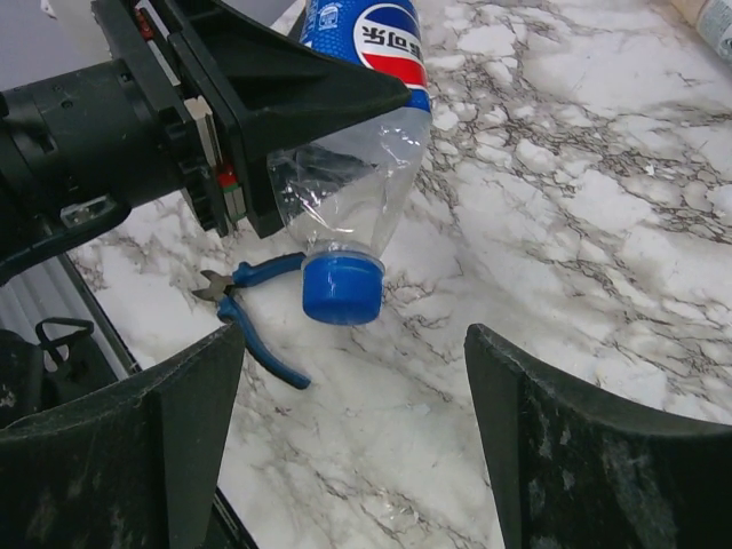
(1) If a sideways scanning beam hits the bottle at column 341, row 188 after the marble at column 565, row 223, is it travelling toward the left or right?
Solution: left
(2) The marble at column 565, row 223 gets reached by a sideways scan starting at the image centre if the scan goes which way, right or left?
Solution: right
(3) Comparing closeness to the camera, which of these claims is accurate: the marble at column 565, row 223 is nearer or the bottle at column 341, row 188 is nearer?
Solution: the bottle is nearer
(4) If the bottle at column 341, row 188 and the marble at column 565, row 223 swapped places, would the bottle at column 341, row 188 look smaller to the camera afterward?
Solution: yes
